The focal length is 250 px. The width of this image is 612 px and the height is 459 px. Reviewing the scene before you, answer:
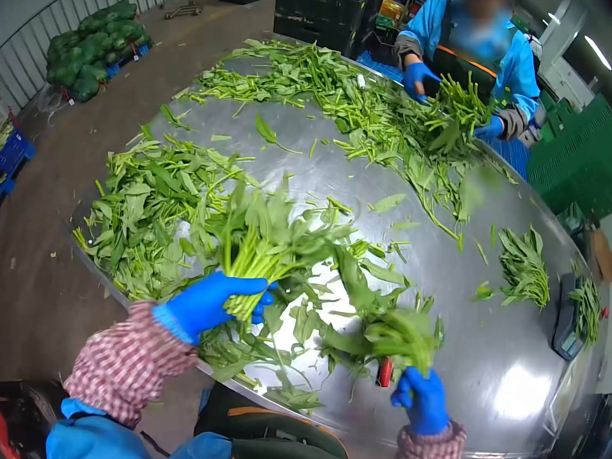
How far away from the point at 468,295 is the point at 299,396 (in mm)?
540

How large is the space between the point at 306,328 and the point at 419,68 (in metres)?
0.790

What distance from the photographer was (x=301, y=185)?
626 millimetres

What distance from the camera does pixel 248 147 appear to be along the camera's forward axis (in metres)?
0.663

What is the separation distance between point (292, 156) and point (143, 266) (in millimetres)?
473

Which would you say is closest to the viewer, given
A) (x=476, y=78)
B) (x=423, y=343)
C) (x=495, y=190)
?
(x=423, y=343)

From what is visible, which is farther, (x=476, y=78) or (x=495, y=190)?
(x=495, y=190)

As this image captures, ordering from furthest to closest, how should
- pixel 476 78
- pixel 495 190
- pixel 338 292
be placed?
pixel 495 190 > pixel 476 78 > pixel 338 292

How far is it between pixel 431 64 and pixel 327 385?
1083 millimetres

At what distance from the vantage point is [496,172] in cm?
80.4

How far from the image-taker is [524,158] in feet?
7.252

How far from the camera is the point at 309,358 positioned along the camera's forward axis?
481 mm

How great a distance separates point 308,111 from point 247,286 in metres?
0.627

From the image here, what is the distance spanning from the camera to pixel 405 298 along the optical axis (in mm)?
566

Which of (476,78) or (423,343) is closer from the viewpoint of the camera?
(423,343)

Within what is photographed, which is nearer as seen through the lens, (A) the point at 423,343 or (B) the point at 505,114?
(A) the point at 423,343

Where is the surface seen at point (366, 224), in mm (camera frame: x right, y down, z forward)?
(152, -13, 615)

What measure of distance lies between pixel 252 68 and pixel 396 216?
28.76 inches

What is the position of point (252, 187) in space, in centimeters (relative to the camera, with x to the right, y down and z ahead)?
(-13.0, -10.3, 59.8)

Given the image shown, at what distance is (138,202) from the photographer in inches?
18.78

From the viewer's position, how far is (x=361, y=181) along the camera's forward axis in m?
0.662

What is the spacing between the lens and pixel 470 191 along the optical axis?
72.2 cm

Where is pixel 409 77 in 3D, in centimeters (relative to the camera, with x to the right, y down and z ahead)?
(32.0, -45.6, 61.1)
